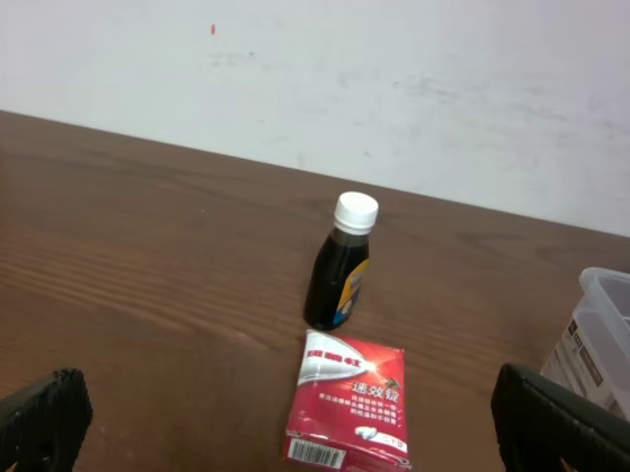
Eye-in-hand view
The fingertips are 17 centimetres off the table.
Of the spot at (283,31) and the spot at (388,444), the spot at (283,31) is higher.
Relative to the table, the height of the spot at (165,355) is 0 centimetres.
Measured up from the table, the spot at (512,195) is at 3 centimetres.
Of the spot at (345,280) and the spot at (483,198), the spot at (345,280) is higher.
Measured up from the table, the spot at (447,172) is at 4 centimetres.
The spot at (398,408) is 4 centimetres above the table.
